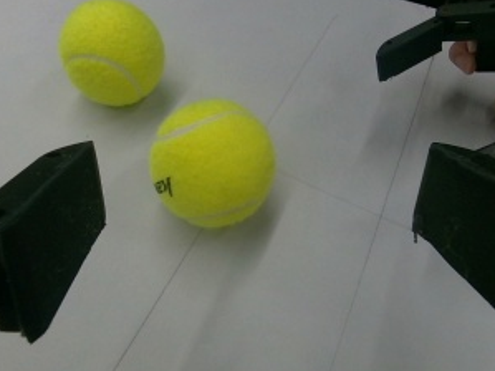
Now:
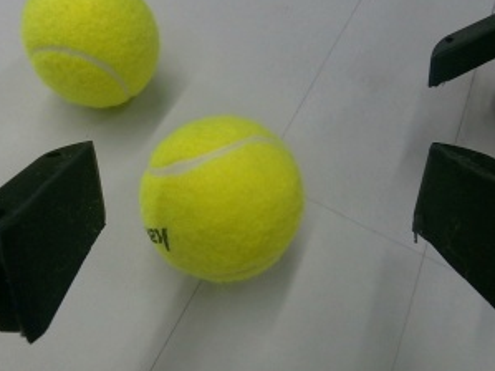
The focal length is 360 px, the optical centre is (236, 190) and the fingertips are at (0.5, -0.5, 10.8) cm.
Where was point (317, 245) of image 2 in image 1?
[292, 209]
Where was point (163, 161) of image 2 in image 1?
[167, 130]
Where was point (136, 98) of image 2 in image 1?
[147, 98]
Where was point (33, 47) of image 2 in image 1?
[69, 56]
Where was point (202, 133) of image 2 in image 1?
[196, 108]
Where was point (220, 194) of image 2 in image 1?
[209, 147]
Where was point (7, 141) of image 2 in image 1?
[42, 134]
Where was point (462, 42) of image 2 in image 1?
[399, 44]
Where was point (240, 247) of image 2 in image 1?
[224, 188]
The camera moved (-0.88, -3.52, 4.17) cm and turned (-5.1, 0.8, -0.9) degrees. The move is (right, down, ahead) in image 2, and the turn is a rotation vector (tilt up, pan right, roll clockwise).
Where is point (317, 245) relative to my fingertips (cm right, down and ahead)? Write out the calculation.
Same point in image 1: (292, 209)
Lens distortion: small
With the camera's turn undone = (292, 209) rotated by (5.1, -0.8, 0.9) degrees = (287, 178)
Parallax in y = 178 - 245 = -67 px
Pixels from centre = 178 - 190 = -12 px
Depth = (focal length · move down - pixels from centre · move ahead) / parallax = (360 · (-3.52) - (-12) · 4.17) / (-67) = (-1267.2 - (-50.04)) / (-67) = -1217.16 / (-67) = 18.2 cm
Right of the camera = (x - centre x) · depth / focal length = (317 - 236) · 18.2 / 360 = 4.1 cm
Down from the camera = (y - centre y) · depth / focal length = (245 - 190) · 18.2 / 360 = 2.8 cm
Offset = (right, down, depth) - fingertips = (4.1, 2.8, 18.2) - (0.5, -0.5, 10.8) = (3.6, 3.3, 7.4) cm
Between the fingers? no
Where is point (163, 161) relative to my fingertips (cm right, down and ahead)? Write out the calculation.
Same point in image 1: (167, 130)
Lens distortion: small
With the camera's turn undone = (167, 130) rotated by (5.1, -0.8, 0.9) degrees = (162, 95)
Parallax in y = 95 - 161 = -66 px
Pixels from centre = 95 - 190 = -95 px
Depth = (focal length · move down - pixels from centre · move ahead) / parallax = (360 · (-3.52) - (-95) · 4.17) / (-66) = (-1267.2 - (-396.15)) / (-66) = -871.05 / (-66) = 13.2 cm
Right of the camera = (x - centre x) · depth / focal length = (163 - 236) · 13.2 / 360 = -2.7 cm
Down from the camera = (y - centre y) · depth / focal length = (161 - 190) · 13.2 / 360 = -1.1 cm
Offset = (right, down, depth) - fingertips = (-2.7, -1.1, 13.2) - (0.5, -0.5, 10.8) = (-3.2, -0.6, 2.4) cm
Between the fingers? no
